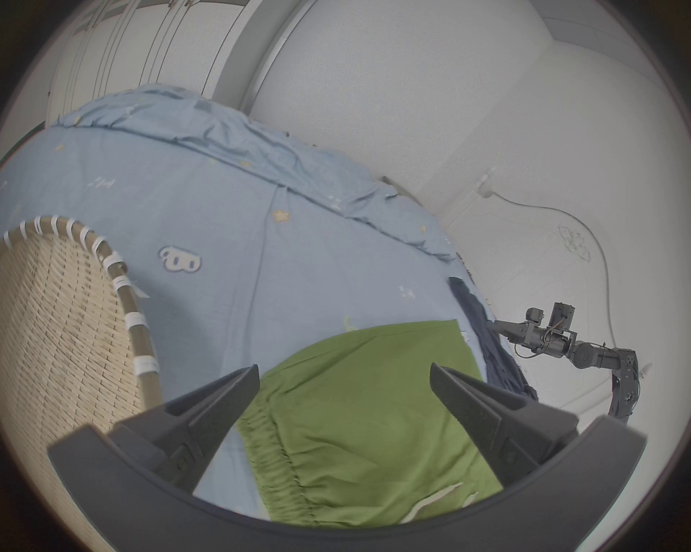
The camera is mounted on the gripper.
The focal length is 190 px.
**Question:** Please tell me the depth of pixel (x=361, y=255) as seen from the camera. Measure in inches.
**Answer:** 15.2

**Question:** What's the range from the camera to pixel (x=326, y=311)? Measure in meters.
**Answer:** 0.244

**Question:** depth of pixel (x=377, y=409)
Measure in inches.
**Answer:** 6.7

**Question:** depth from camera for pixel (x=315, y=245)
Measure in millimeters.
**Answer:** 318

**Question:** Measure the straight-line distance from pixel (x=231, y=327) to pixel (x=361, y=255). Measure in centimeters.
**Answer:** 28.4

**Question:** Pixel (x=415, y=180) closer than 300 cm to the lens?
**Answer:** Yes

